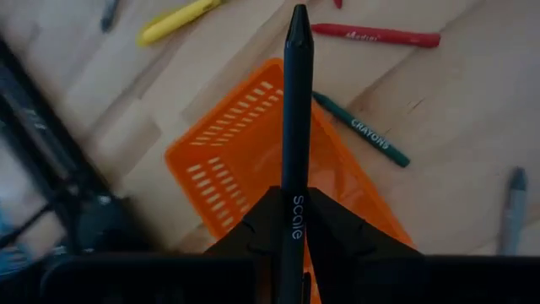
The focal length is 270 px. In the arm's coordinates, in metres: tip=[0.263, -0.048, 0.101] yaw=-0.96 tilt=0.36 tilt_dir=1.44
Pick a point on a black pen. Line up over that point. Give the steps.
Black pen: at (296, 101)
Where the gripper would land: (323, 162)
Error right in the image ~ 0.003 m
Error up in the image ~ 0.038 m
Image right, in the arm's axes = (cos(yaw), sin(yaw)) = (cos(-0.96), sin(-0.96)) = (0.574, -0.819)
Image up, in the arm's axes = (-sin(yaw), cos(yaw)) = (0.819, 0.574)
Move = error right * image right + error up * image up = 0.003 * (0.574, -0.819) + 0.038 * (0.819, 0.574) = (0.033, 0.019) m
New position = tip + move = (0.263, -0.048) + (0.033, 0.019) = (0.296, -0.029) m
Distance to move = sqrt(0.033**2 + 0.019**2) = 0.038 m
Lined up already (within 0.02 m)? 0.038 >= 0.02, so no
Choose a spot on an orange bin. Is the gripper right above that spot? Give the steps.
Orange bin: at (232, 169)
Where the gripper would land: (323, 162)
Error right in the image ~ -0.080 m
Error up in the image ~ -0.008 m
Image right, in the arm's axes = (cos(yaw), sin(yaw)) = (cos(-0.96), sin(-0.96)) = (0.574, -0.819)
Image up, in the arm's axes = (-sin(yaw), cos(yaw)) = (0.819, 0.574)
Move = error right * image right + error up * image up = -0.080 * (0.574, -0.819) + (-0.008) * (0.819, 0.574) = (-0.052, 0.061) m
New position = tip + move = (0.263, -0.048) + (-0.052, 0.061) = (0.211, 0.013) m
Distance to move = sqrt((-0.052)**2 + 0.061**2) = 0.080 m
Lined up (within 0.02 m)? 0.080 >= 0.02, so no
